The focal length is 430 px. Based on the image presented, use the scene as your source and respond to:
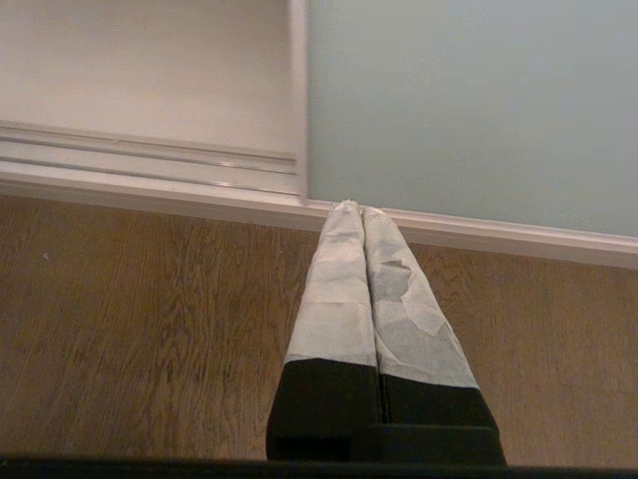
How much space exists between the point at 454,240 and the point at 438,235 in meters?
0.033

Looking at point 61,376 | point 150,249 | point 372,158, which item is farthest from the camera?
point 150,249

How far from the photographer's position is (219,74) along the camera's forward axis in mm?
794

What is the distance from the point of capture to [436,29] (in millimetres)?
394

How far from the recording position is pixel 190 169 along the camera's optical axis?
72.0 centimetres

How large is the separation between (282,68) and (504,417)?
2.269 ft

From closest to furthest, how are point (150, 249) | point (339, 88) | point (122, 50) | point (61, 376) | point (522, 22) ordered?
point (522, 22) < point (339, 88) < point (61, 376) < point (150, 249) < point (122, 50)

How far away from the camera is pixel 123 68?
791mm

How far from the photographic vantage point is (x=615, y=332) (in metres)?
0.709

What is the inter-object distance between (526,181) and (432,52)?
25.9 cm

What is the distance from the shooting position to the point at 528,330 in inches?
27.61

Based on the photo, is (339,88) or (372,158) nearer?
(339,88)

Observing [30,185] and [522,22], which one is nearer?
[522,22]

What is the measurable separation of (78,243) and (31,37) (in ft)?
1.396

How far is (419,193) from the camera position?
0.632m

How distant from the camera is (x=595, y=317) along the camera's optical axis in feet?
2.352

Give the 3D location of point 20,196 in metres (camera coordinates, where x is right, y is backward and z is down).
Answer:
(-0.535, -0.763, -0.077)

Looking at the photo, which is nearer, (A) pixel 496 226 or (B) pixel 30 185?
(A) pixel 496 226

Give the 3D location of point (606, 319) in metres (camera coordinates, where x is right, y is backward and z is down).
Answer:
(0.486, -0.717, 0.135)

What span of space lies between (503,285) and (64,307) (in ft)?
2.382

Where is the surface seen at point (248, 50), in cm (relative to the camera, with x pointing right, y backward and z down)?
(-13.5, -82.0, -36.2)

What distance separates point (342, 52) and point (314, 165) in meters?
0.195

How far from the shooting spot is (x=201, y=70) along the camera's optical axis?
31.35 inches
